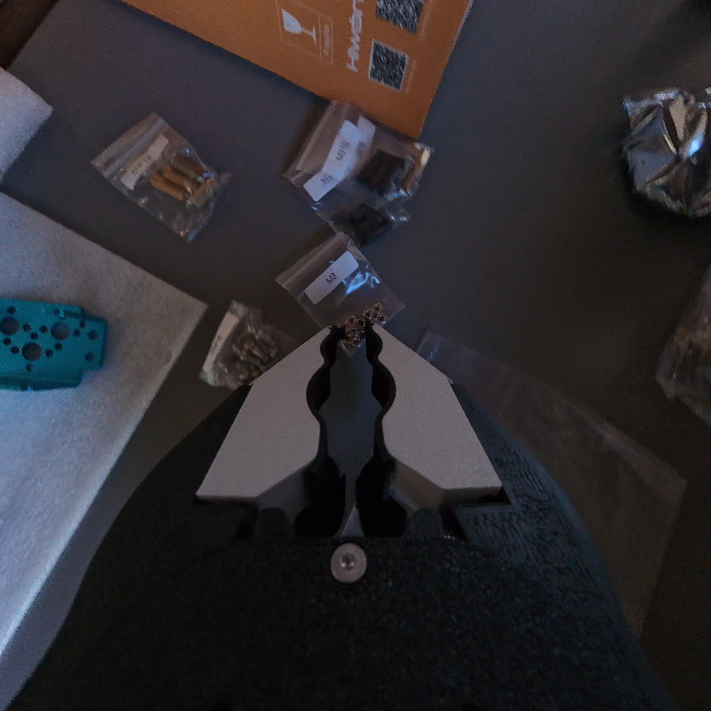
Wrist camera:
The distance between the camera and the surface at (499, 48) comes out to 170 mm.
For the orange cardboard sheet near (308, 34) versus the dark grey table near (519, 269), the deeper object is the dark grey table.
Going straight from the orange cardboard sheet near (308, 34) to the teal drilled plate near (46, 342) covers 180 mm.
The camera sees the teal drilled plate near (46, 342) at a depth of 136 mm.
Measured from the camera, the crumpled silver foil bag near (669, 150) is 154 mm away.
